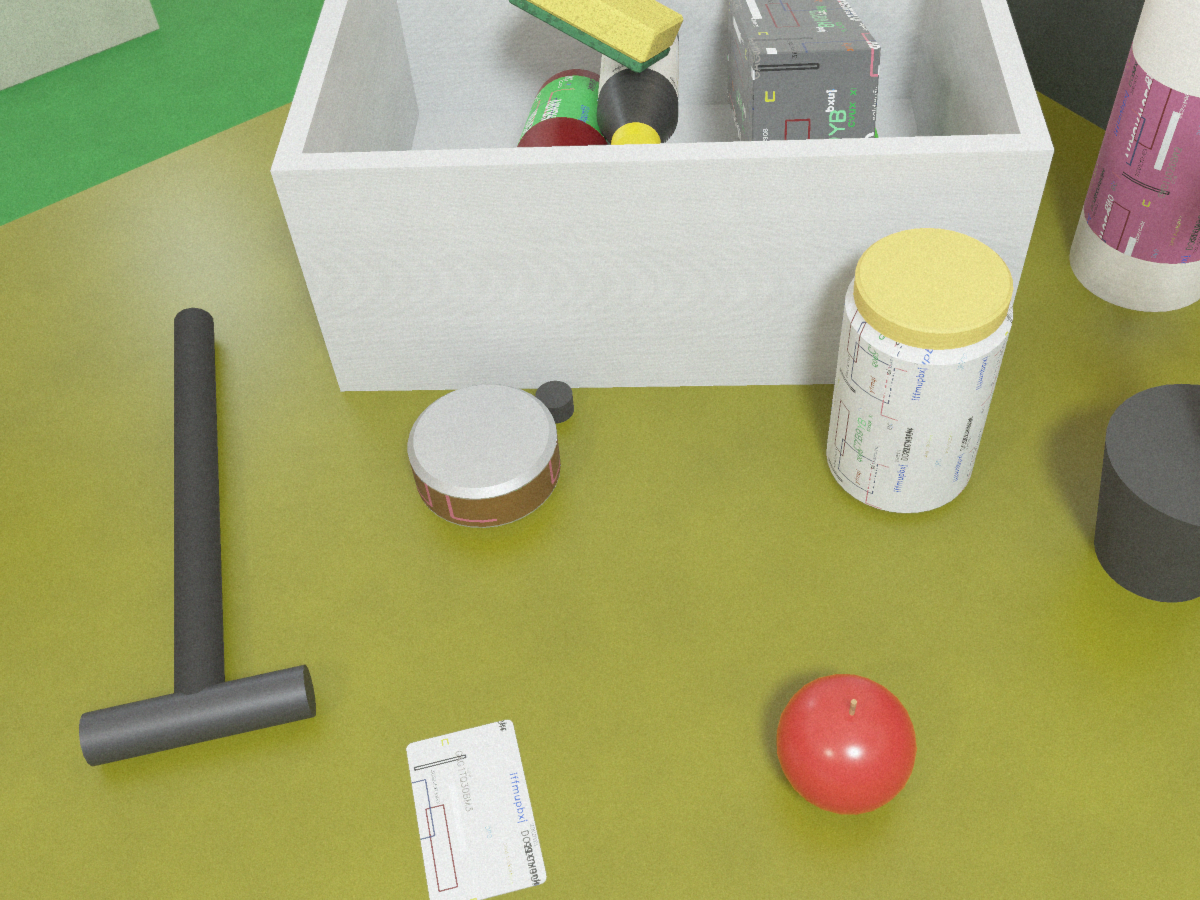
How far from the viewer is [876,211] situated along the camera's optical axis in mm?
663

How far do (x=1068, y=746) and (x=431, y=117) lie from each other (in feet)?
2.099

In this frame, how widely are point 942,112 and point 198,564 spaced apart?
1.792 ft

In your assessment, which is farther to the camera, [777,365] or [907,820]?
[777,365]

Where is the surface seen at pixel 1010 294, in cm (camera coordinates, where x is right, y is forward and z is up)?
(19.7, 60.4, 7.5)

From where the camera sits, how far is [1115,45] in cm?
102.4

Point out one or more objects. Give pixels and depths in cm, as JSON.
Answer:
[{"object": "box", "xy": [801, 70], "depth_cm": 70.6}, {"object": "hammer", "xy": [196, 596], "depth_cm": 66.1}]

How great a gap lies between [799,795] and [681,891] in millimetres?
73

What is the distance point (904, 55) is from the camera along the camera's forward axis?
913 mm

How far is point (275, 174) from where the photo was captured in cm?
65.7

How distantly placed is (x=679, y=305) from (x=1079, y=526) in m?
0.252

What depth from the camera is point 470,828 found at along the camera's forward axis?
59.6 cm

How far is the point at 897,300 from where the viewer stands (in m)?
0.604

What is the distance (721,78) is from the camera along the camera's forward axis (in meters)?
0.933

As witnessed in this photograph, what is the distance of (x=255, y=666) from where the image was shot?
0.661 metres

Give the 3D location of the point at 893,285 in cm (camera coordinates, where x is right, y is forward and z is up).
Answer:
(14.3, 61.1, 8.0)

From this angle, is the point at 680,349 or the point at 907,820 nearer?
the point at 907,820

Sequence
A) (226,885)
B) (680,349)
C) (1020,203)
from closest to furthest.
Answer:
(226,885)
(1020,203)
(680,349)
